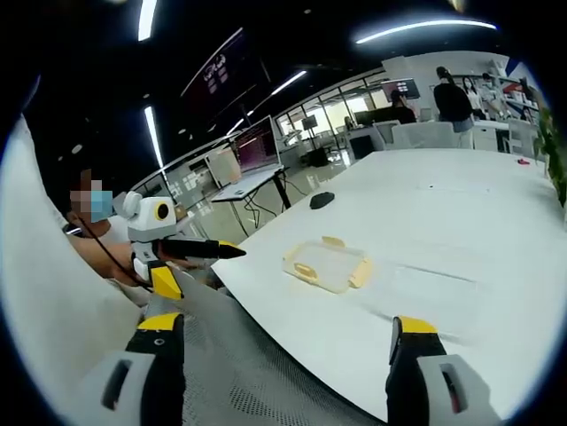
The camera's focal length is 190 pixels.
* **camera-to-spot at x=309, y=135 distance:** 496 centimeters
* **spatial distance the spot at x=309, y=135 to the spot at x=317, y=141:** 33 centimeters
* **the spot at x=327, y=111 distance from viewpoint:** 459 centimeters
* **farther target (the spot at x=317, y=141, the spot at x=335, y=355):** the spot at x=317, y=141
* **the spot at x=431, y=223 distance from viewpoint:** 33 centimeters
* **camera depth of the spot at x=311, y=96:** 438 centimeters
